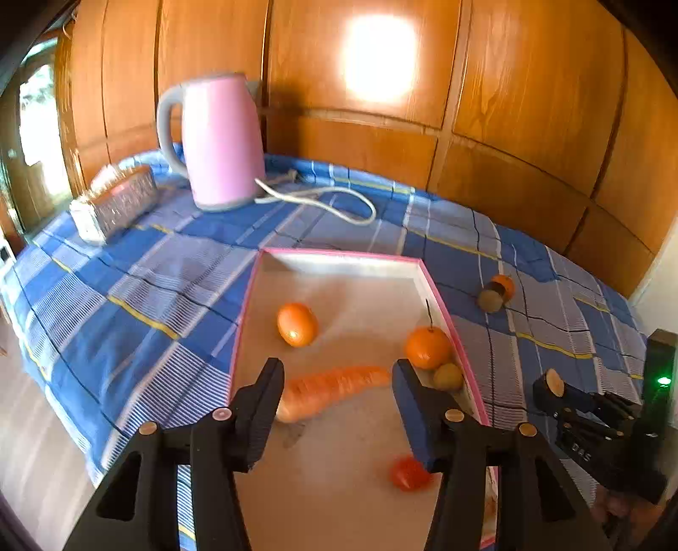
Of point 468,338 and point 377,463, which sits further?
point 468,338

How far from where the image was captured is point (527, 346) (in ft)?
0.855

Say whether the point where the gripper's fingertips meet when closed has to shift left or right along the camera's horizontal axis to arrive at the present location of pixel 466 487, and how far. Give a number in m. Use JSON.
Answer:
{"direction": "right", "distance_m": 0.032}

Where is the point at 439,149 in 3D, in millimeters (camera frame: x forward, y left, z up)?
(436, -206, 292)

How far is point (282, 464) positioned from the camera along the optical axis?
0.153 metres

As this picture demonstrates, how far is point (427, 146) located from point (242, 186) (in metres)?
0.361

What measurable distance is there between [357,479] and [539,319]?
333mm

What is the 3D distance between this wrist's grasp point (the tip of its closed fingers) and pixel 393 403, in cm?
9.8

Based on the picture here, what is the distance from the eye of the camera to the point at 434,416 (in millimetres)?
74

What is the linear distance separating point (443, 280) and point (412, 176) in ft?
0.901

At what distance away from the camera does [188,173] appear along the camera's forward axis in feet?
1.212

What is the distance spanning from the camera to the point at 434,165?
1.511 feet

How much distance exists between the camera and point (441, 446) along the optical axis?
6.4 centimetres

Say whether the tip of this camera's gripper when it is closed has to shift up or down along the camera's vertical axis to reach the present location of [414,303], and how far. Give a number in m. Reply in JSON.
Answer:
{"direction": "up", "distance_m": 0.025}

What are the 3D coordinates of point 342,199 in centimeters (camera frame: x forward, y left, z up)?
(45.2, -1.0, 17.3)

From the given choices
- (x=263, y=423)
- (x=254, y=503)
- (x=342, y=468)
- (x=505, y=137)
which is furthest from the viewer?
(x=505, y=137)

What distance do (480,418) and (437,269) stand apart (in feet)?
0.735

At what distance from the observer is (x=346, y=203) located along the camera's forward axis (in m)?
0.444

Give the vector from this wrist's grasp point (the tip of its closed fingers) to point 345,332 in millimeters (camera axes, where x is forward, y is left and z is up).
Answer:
(116, -9, 0)

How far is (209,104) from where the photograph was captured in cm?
28.2

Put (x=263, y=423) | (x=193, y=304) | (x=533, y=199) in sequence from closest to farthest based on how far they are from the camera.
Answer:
(x=263, y=423)
(x=193, y=304)
(x=533, y=199)

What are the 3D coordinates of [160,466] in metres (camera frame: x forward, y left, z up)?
(0.050, 0.051, -0.049)

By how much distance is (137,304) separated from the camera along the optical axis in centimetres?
24.4

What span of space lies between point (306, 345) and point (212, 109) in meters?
0.374

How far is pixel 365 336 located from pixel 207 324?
15.7cm

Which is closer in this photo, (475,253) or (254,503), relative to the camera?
(254,503)

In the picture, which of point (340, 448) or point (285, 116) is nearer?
point (340, 448)
